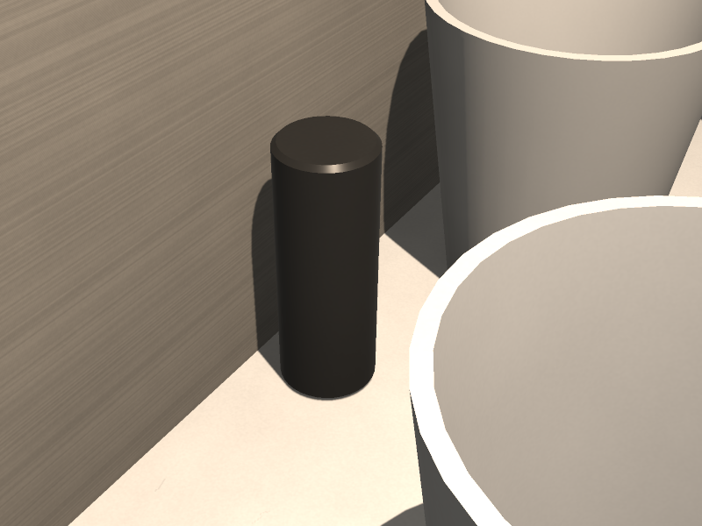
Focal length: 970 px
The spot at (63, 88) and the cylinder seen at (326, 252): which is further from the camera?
The cylinder seen at (326, 252).
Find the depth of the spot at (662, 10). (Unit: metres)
Around 0.268 m.
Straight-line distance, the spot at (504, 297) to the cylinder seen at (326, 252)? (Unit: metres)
Around 0.082 m.
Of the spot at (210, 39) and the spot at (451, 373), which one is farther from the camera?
The spot at (210, 39).
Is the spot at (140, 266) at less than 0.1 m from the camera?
No.
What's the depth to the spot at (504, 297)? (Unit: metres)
Around 0.145 m.
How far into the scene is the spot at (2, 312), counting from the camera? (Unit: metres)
Around 0.178 m.
